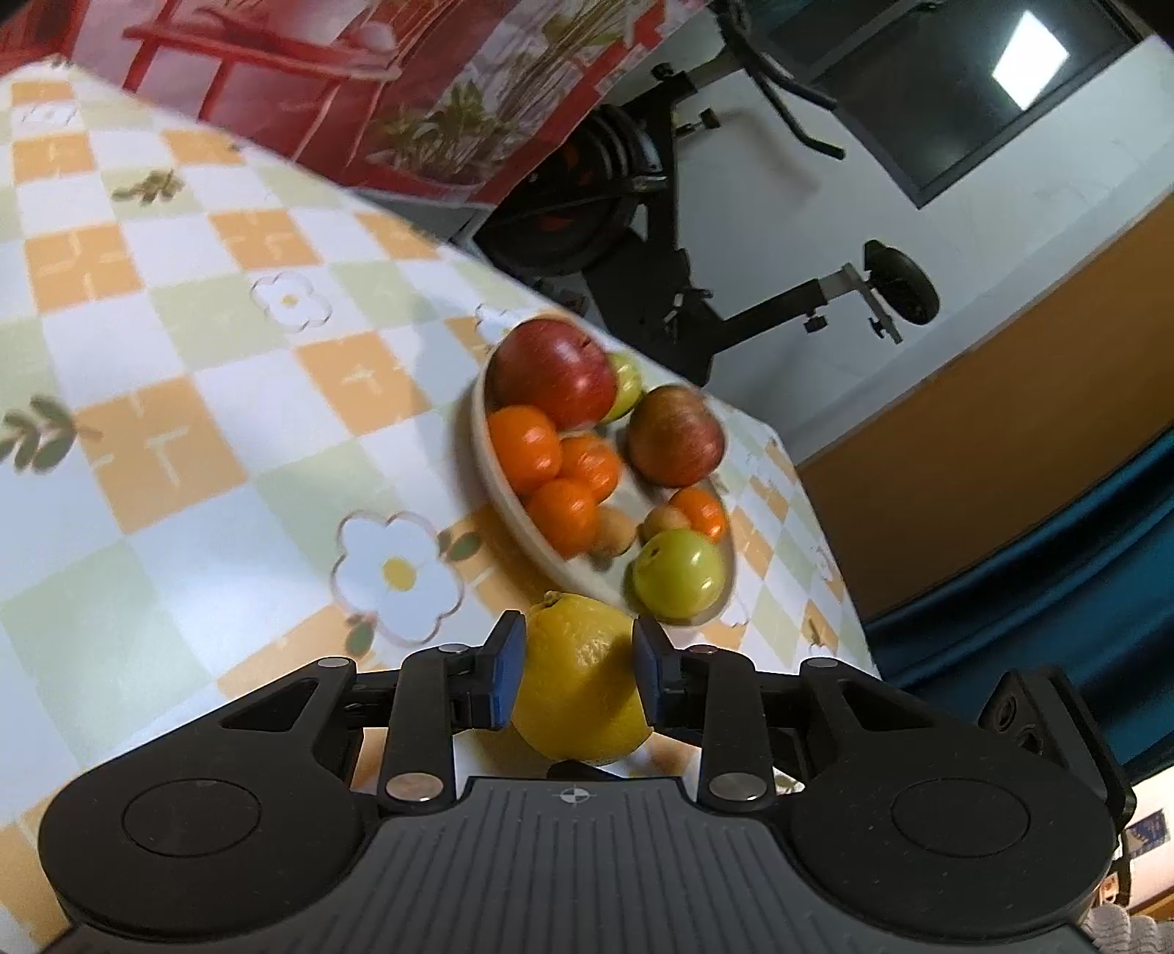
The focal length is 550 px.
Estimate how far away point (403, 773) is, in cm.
6.3
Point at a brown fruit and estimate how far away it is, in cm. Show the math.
Location: (674, 435)
Edge pixels: (643, 398), (701, 479)
Size in pixels = √((701 - 643)² + (479 - 398)²) = 100 px
True size ≈ 6.2 cm
Distance from the camera = focal length × true size / size in pixels = 550 × 6.2 / 100 = 34.1 cm
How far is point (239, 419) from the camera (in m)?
0.183
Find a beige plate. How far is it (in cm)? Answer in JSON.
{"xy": [642, 494], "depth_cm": 34.2}
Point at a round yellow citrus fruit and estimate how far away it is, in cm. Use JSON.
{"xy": [577, 707], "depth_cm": 14.7}
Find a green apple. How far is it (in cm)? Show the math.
Location: (679, 571)
Edge pixels: (646, 607), (711, 542)
Size in pixels = √((711 - 646)² + (607 - 542)²) = 92 px
True size ≈ 4.6 cm
Distance from the camera = focal length × true size / size in pixels = 550 × 4.6 / 92 = 27.5 cm
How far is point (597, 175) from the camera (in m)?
1.115
